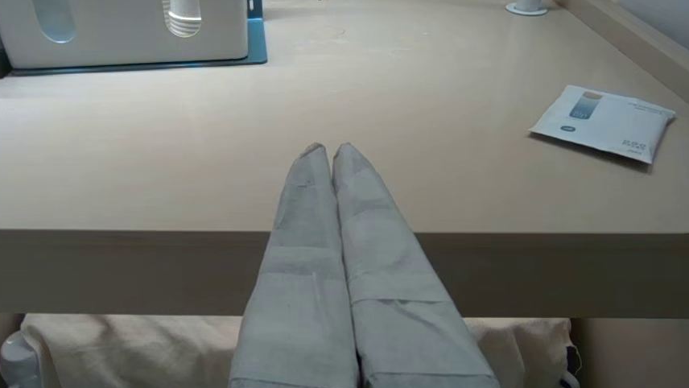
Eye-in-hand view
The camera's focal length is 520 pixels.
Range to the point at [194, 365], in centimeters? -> 66.5 cm
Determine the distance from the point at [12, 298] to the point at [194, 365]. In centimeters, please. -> 30.8 cm
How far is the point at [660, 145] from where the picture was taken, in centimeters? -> 49.2 cm
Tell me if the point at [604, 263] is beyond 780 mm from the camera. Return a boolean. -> false
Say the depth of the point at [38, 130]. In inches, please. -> 18.4 in
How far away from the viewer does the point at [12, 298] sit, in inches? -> 15.8 in
